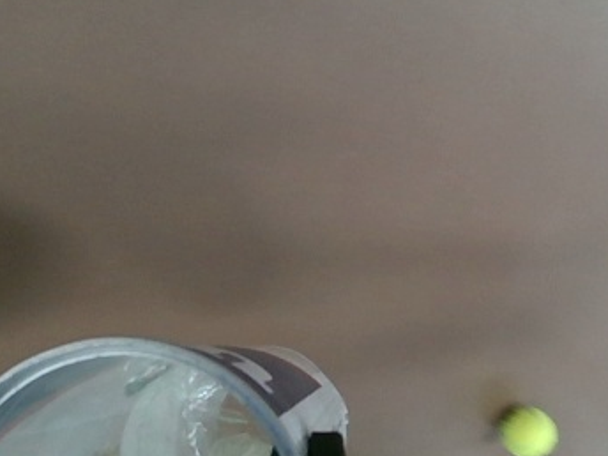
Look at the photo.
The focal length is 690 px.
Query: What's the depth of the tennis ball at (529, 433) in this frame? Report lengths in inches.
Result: 34.6 in
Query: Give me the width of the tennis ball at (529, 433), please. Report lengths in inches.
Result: 2.9 in
